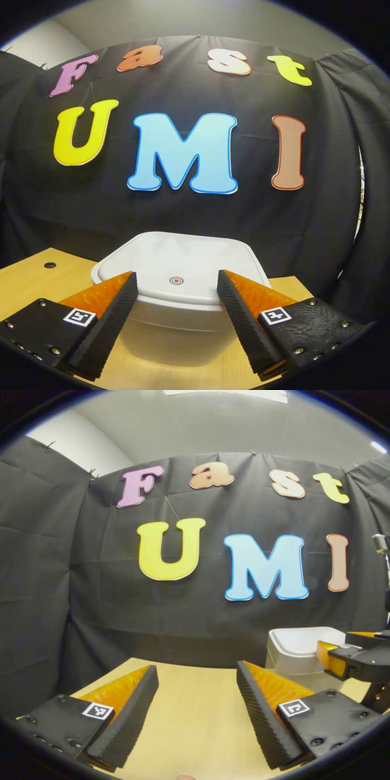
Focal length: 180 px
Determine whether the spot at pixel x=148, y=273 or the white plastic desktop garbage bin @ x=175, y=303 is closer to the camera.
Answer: The white plastic desktop garbage bin @ x=175, y=303
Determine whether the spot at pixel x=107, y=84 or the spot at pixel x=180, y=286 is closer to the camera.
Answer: The spot at pixel x=180, y=286
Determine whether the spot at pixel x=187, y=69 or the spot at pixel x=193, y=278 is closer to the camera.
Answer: The spot at pixel x=193, y=278
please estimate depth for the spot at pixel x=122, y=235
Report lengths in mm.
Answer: 560 mm
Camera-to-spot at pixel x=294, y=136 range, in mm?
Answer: 520 mm
